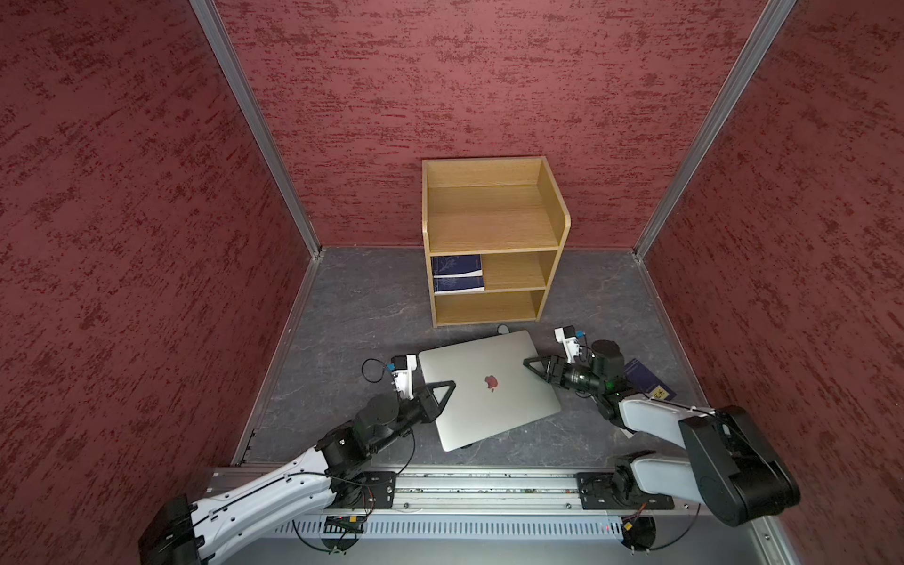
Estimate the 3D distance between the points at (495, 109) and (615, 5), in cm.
31.9
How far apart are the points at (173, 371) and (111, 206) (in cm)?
31.6
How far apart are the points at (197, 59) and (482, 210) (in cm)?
69.5
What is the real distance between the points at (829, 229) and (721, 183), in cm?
30.9
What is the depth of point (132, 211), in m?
0.578
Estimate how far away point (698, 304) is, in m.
0.976
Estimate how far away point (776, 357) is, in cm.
73.4
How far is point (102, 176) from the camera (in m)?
0.531
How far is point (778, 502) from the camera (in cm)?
41.7
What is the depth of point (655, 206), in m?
1.127
